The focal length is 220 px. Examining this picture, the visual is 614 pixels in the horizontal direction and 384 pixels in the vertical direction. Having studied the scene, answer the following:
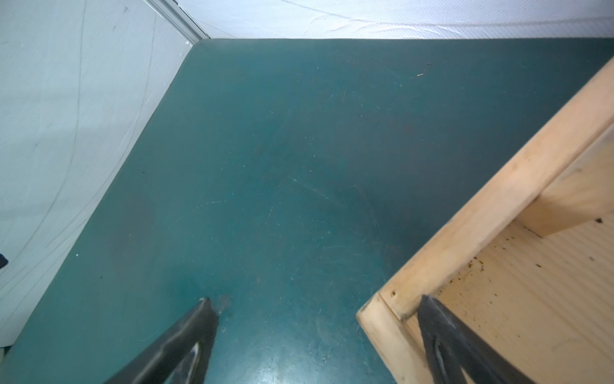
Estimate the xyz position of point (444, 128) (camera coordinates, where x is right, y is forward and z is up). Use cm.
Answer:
(10.4, 17.3, 4.4)

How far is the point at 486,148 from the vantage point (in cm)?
15.3

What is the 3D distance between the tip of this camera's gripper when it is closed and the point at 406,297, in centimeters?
4.2

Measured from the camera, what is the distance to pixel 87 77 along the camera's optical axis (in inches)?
15.80

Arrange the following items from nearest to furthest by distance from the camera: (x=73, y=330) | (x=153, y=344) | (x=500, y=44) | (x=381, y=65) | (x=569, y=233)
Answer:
(x=153, y=344) < (x=569, y=233) < (x=500, y=44) < (x=381, y=65) < (x=73, y=330)

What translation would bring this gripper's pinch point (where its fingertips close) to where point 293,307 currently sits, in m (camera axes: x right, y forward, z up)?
(-0.018, 0.085, -0.043)

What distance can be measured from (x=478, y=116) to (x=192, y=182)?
0.344 m

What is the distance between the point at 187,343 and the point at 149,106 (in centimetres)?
55.9

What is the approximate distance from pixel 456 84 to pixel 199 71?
466 mm

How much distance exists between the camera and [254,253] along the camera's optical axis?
218mm

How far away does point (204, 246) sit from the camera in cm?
25.6

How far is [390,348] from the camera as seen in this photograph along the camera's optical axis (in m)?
0.095

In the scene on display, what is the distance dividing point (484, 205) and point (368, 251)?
8.8 cm

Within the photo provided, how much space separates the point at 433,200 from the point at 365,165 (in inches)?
2.41

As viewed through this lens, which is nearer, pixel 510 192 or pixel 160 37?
pixel 510 192

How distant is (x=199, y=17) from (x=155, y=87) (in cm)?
17.1

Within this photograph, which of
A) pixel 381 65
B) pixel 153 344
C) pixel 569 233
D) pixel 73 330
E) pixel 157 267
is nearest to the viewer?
pixel 153 344

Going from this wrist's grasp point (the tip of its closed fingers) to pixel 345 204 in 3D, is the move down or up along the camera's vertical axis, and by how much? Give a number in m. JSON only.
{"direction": "up", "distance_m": 0.037}

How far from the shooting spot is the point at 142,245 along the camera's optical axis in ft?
1.050

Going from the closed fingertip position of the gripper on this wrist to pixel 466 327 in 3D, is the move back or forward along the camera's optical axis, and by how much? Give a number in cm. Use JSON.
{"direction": "back", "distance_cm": 2.2}

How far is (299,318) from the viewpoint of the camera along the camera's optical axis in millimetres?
174

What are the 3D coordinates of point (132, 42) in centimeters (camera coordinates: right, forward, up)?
(-36.5, 42.9, 27.0)

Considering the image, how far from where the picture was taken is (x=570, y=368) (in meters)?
0.103

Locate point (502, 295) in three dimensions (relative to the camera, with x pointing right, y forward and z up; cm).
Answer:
(10.5, 12.1, -5.7)

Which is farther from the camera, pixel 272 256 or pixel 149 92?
pixel 149 92

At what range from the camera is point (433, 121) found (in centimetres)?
17.8

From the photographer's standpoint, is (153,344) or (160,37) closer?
(153,344)
